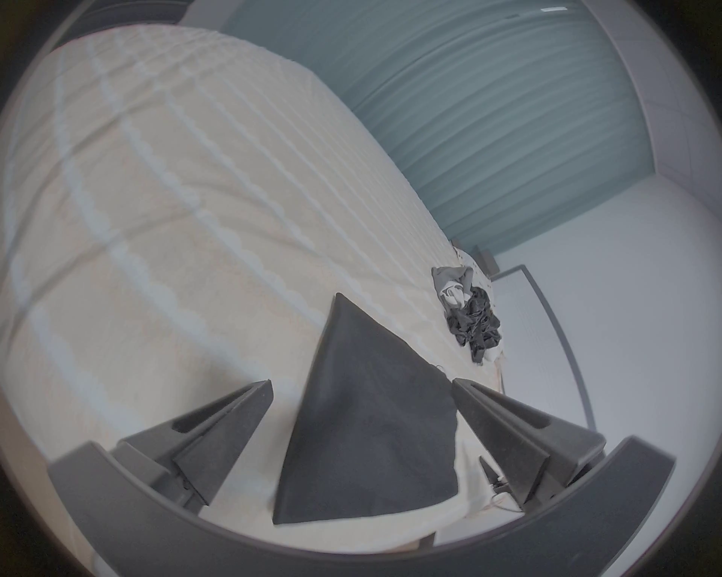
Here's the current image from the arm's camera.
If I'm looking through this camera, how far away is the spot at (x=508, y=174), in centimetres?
112.0cm
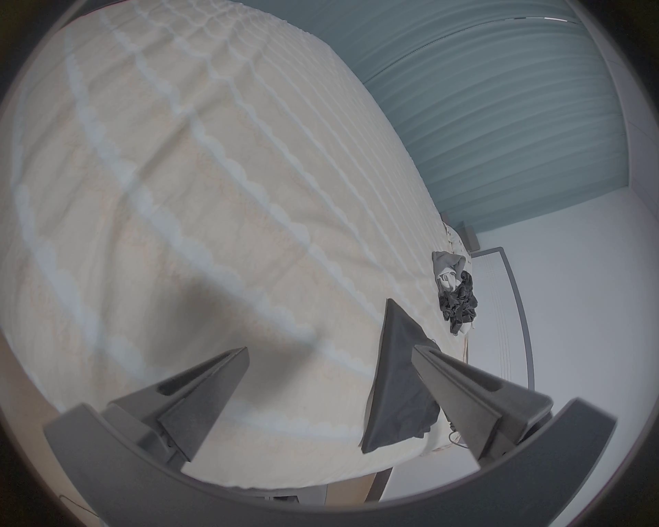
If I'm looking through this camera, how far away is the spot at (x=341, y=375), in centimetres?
16.6cm
